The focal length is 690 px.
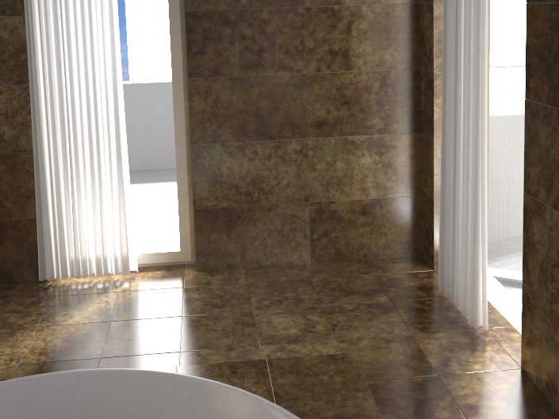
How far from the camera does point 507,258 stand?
3694mm

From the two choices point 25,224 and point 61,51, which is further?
point 25,224

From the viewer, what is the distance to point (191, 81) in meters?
3.56

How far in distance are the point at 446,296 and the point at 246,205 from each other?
1.13m

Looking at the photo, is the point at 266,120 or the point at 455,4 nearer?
the point at 455,4

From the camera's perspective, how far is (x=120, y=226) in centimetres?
369

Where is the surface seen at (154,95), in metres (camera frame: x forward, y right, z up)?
(6.09, -1.13, 1.02)

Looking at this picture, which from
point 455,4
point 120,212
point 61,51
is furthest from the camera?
point 120,212

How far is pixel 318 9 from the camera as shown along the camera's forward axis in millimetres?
3530

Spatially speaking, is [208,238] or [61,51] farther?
[208,238]

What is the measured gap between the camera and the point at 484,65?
280 cm

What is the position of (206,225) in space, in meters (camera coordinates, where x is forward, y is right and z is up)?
(3.81, -0.40, -0.08)

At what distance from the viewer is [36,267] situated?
376 centimetres

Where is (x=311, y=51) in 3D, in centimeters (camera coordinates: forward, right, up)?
(359, 17, 84)

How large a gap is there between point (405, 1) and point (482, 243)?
4.52ft

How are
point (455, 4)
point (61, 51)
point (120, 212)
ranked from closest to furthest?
point (455, 4) < point (61, 51) < point (120, 212)

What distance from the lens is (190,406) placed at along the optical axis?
242 cm

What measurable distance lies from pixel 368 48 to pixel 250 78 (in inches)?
25.8

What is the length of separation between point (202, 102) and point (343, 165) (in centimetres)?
85

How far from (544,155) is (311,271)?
166cm

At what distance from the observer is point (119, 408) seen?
246 cm

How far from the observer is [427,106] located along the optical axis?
12.0 ft

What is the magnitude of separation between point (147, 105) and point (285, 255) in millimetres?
2784
